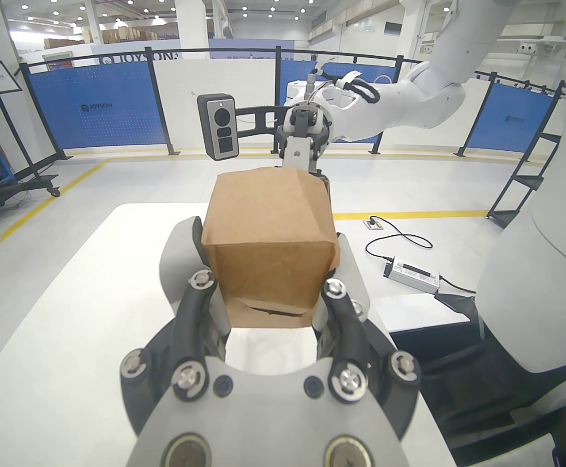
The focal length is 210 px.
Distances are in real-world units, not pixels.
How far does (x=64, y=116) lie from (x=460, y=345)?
13.312 ft

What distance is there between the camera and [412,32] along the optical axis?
3.143 meters

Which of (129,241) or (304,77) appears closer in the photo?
(129,241)

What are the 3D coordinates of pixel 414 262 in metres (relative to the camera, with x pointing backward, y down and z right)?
(-1.323, 0.162, 0.916)

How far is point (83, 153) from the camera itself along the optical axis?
9.147ft

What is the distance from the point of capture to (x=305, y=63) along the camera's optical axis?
2340 mm

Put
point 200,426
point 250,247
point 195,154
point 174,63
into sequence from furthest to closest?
1. point 195,154
2. point 174,63
3. point 250,247
4. point 200,426

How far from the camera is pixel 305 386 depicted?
58mm

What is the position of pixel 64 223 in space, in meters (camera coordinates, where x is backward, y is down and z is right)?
(-1.565, -0.113, -1.606)

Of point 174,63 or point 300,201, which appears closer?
point 300,201

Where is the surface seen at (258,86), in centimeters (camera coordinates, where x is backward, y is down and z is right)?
(-244.6, -178.5, -14.7)

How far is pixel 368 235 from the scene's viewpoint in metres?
1.545

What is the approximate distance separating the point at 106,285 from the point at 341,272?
449mm

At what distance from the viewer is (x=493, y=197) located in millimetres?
2003

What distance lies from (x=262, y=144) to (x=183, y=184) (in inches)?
54.27

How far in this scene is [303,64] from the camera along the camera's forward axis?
2.342 meters

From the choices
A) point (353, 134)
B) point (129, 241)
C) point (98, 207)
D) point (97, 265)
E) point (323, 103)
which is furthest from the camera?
point (98, 207)

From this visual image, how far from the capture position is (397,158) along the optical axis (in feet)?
9.366

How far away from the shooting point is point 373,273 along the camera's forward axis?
1.243 metres

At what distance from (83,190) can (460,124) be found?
4799mm

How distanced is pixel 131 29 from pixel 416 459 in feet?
18.215

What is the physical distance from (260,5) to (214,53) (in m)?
3.665

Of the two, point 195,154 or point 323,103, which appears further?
point 195,154
